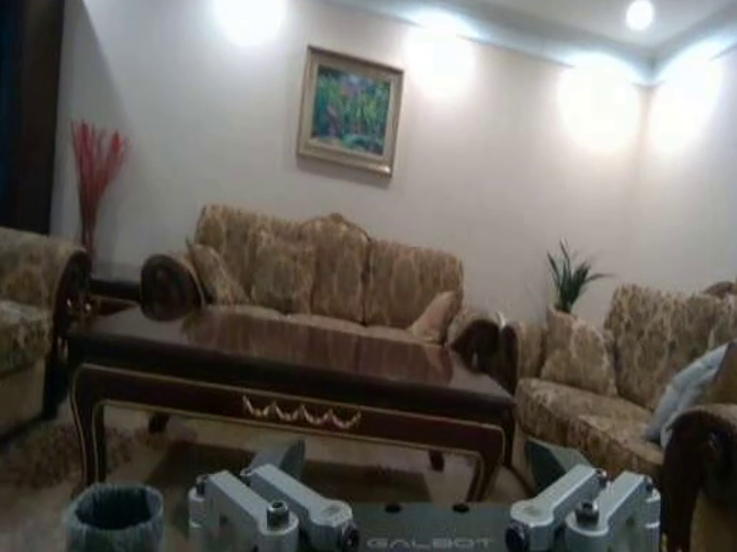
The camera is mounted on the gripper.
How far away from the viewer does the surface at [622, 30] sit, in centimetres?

I'd estimate 369.1 cm.

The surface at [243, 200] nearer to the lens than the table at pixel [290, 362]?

no

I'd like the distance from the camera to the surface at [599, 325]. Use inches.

The depth is 151.8 in.

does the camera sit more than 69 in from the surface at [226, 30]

yes

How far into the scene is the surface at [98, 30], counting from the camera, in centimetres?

It's about 362.4 cm away.

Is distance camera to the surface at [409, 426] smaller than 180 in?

yes

